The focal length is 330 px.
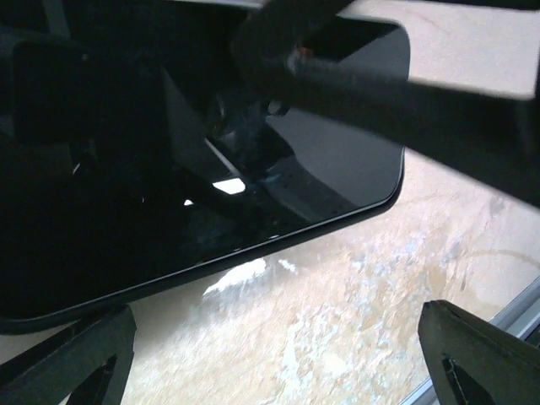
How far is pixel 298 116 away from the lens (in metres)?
0.113

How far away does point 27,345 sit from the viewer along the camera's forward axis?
8.5 centimetres

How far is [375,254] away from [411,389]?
9.5 cm

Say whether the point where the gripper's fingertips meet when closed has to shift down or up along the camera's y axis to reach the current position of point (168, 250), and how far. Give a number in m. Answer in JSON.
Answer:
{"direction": "up", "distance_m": 0.020}

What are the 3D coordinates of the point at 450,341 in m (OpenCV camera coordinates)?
(0.043, 0.033, 0.078)

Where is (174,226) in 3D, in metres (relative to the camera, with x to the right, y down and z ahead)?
(-0.028, 0.007, 0.095)

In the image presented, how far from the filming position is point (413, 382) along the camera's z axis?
19.1cm

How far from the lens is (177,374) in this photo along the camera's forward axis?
0.358 ft

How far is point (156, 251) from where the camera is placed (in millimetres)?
94

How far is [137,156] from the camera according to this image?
0.292 ft

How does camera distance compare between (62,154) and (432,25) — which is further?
(432,25)

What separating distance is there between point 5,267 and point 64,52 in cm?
5.2

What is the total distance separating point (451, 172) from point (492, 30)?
9.3cm

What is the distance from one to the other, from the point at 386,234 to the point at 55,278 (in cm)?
13.7

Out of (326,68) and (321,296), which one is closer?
(326,68)

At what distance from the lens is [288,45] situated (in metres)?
0.066

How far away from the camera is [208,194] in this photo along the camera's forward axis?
0.328 feet

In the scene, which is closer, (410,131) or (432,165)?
(410,131)

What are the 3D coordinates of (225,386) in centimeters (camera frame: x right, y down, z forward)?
(-1.7, 6.7, 12.0)

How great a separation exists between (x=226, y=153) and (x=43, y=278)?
58 millimetres

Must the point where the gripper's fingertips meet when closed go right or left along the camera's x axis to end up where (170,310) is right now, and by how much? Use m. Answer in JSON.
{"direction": "left", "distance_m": 0.034}

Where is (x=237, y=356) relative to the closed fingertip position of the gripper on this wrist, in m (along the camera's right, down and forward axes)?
(-0.014, 0.023, 0.026)

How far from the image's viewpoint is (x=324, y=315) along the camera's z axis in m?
0.145

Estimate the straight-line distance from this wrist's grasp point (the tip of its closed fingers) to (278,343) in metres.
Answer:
0.043

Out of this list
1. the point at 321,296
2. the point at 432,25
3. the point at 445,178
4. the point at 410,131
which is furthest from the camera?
the point at 445,178

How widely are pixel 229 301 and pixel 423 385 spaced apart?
6.04 inches

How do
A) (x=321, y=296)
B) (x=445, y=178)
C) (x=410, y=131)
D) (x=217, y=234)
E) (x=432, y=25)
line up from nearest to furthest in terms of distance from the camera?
(x=410, y=131) < (x=217, y=234) < (x=321, y=296) < (x=432, y=25) < (x=445, y=178)
